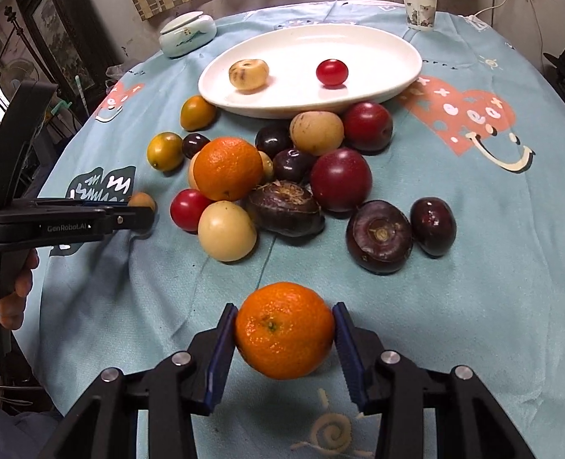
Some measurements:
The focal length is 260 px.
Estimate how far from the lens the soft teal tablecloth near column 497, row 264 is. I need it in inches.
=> 5 in.
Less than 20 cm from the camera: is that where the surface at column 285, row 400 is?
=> Yes.
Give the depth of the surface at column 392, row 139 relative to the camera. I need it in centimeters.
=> 19 cm.
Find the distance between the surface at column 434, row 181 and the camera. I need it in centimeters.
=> 16 cm.
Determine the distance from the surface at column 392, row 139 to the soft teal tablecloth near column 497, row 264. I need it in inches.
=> 5 in.
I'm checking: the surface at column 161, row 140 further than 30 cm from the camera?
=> No.
